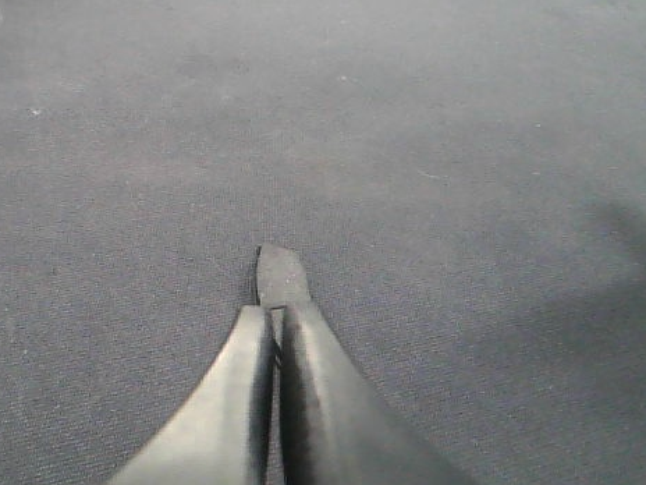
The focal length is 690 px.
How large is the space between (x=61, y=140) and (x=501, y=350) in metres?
0.354

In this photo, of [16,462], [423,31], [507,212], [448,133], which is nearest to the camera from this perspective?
[16,462]

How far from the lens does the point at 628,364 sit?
0.440 m

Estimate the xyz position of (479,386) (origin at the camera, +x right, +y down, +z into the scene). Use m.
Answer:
(0.089, 0.082, 0.411)

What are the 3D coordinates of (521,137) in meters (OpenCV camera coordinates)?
(0.174, -0.093, 0.612)

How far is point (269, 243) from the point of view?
47.1 centimetres

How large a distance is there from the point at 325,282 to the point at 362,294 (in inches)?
1.00

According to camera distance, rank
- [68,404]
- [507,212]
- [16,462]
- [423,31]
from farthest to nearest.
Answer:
[423,31], [507,212], [68,404], [16,462]

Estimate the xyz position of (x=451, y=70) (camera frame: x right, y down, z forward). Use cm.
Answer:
(12.9, -17.3, 68.9)

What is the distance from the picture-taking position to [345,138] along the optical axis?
22.69 inches

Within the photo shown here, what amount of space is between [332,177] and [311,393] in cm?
45.1

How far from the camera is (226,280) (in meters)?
0.440

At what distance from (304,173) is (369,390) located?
0.449m

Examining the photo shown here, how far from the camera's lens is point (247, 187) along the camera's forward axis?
511 millimetres

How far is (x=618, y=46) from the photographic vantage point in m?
0.777

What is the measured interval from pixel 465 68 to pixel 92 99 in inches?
14.47

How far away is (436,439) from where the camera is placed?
0.383m

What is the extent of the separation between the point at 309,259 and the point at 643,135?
14.30 inches

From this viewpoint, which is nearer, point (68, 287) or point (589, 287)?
point (68, 287)

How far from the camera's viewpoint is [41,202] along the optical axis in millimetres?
466

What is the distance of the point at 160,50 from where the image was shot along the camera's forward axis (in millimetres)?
644

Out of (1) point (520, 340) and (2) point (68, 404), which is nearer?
(2) point (68, 404)

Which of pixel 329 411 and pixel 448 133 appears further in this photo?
pixel 448 133
